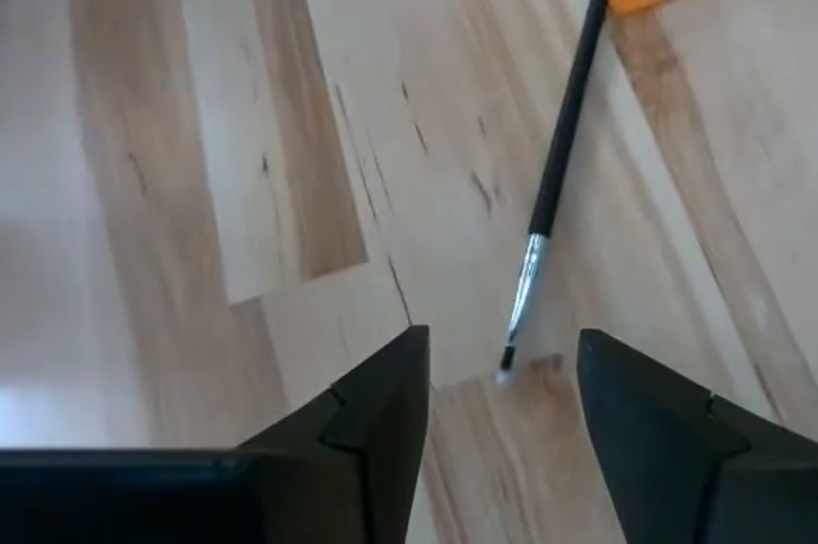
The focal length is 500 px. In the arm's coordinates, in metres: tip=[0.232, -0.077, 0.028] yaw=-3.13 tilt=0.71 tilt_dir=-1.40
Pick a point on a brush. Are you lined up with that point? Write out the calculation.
Brush: at (557, 155)
Going straight down, the gripper lands at: (510, 374)
Gap right in the picture ~ 0.016 m
Gap up in the picture ~ 0.060 m
Picture right, in the arm's axes = (cos(yaw), sin(yaw)) = (cos(-3.13), sin(-3.13)) = (-1.000, -0.012)
Picture up, in the arm's axes = (-sin(yaw), cos(yaw)) = (0.012, -1.000)
Move = gap right * picture right + gap up * picture up = 0.016 * (-1.000, -0.012) + 0.060 * (0.012, -1.000) = (-0.015, -0.060) m
Goal = tip + move = (0.232, -0.077) + (-0.015, -0.060) = (0.217, -0.137) m
Distance to move = sqrt((-0.015)**2 + (-0.060)**2) = 0.062 m
Lined up (within 0.02 m)? 0.062 >= 0.02, so no
